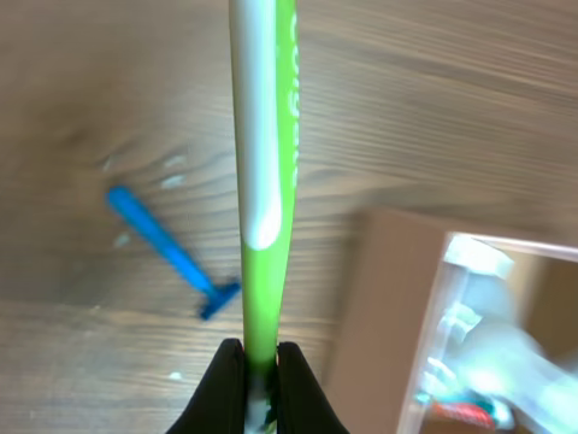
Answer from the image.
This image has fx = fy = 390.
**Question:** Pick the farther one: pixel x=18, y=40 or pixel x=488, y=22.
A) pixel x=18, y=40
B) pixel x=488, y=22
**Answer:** B

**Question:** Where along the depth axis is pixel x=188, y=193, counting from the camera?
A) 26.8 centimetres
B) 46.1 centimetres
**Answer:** A

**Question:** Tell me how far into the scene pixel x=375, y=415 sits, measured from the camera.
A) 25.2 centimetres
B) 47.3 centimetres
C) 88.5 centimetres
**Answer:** A

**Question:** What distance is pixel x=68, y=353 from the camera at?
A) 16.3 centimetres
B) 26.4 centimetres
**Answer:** B

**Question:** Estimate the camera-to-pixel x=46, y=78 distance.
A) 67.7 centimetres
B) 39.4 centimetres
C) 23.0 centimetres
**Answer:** C

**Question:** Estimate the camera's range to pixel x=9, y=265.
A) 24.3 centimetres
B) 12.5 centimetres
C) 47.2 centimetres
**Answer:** A

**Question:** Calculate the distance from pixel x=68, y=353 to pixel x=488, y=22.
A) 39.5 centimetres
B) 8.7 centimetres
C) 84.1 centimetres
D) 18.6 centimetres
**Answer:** A

